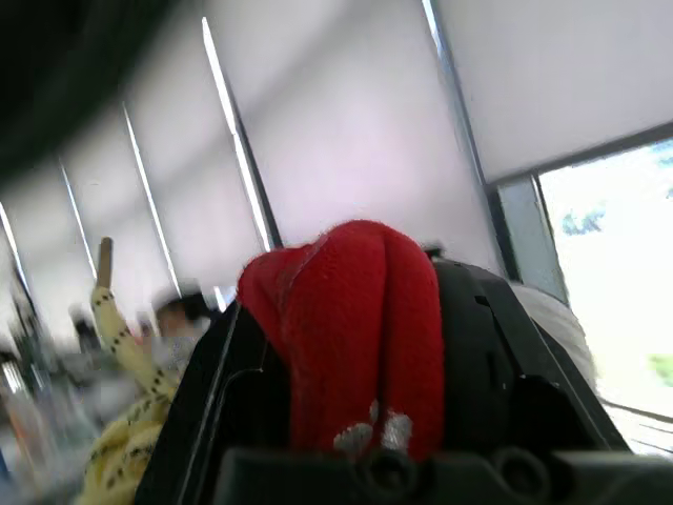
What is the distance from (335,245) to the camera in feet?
0.218

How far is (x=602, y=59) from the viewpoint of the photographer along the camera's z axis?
865mm

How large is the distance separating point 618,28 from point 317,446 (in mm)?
1074

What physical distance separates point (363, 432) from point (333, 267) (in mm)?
25

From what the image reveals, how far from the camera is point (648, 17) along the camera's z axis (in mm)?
792

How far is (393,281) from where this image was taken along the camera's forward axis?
0.067 m

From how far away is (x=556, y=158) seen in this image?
3.267 feet

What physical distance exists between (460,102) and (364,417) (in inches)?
48.19

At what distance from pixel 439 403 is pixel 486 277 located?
0.028 metres

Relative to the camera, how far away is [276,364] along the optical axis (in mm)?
67

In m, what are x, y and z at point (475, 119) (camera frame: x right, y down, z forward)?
(0.373, -0.362, 1.107)

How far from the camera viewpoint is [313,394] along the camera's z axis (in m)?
0.060

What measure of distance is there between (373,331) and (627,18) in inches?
41.74

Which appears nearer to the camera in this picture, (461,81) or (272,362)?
(272,362)

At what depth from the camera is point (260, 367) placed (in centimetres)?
6.6

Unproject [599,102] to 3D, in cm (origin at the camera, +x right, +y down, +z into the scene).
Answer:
(57.6, -33.2, 89.6)

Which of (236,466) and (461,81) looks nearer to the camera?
(236,466)

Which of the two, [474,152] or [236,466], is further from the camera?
[474,152]

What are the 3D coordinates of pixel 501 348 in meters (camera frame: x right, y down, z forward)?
(0.027, 0.015, 0.067)

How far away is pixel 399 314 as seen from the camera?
0.064 m
